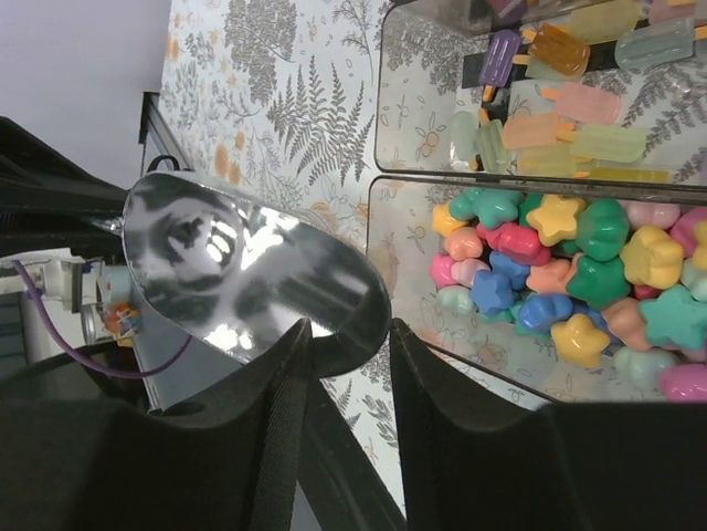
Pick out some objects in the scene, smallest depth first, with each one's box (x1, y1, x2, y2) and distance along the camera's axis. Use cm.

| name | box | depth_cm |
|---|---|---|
| colorful star bead | [639, 285, 707, 350] | 15.3 |
| colorful star bead | [620, 226, 684, 290] | 15.5 |
| colorful star bead | [574, 199, 629, 262] | 16.4 |
| popsicle charm | [614, 17, 707, 70] | 16.5 |
| colorful star bead | [567, 256, 631, 310] | 17.3 |
| popsicle charm | [558, 124, 648, 163] | 18.3 |
| colorful star bead | [526, 195, 585, 247] | 18.3 |
| colorful star bead | [551, 313, 610, 368] | 18.4 |
| popsicle charm | [528, 23, 590, 75] | 19.6 |
| popsicle charm | [540, 82, 621, 125] | 19.8 |
| colorful star bead | [475, 189, 523, 229] | 21.1 |
| colorful star bead | [469, 271, 516, 315] | 21.2 |
| popsicle charm | [502, 113, 574, 149] | 21.7 |
| popsicle charm | [478, 30, 520, 102] | 22.0 |
| colorful star bead | [450, 188, 483, 221] | 23.1 |
| colorful star bead | [436, 285, 475, 315] | 24.1 |
| colorful star bead | [432, 204, 466, 238] | 24.8 |
| clear plastic box | [374, 0, 707, 189] | 26.5 |
| clear plastic box | [367, 176, 663, 402] | 29.8 |

